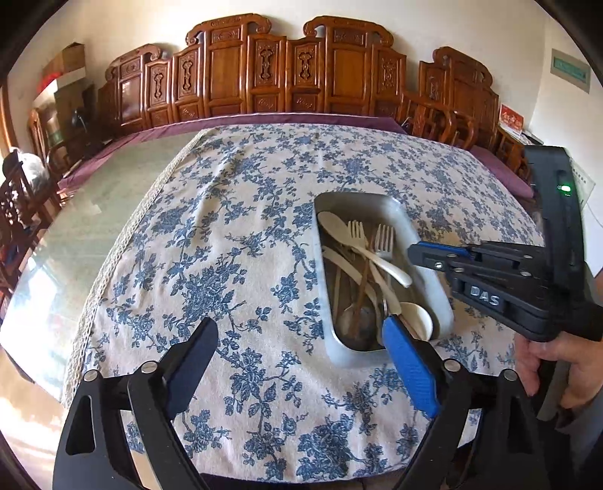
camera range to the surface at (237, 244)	30.4 cm
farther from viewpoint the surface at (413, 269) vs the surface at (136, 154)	the surface at (136, 154)
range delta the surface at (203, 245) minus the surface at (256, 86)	-73.8 cm
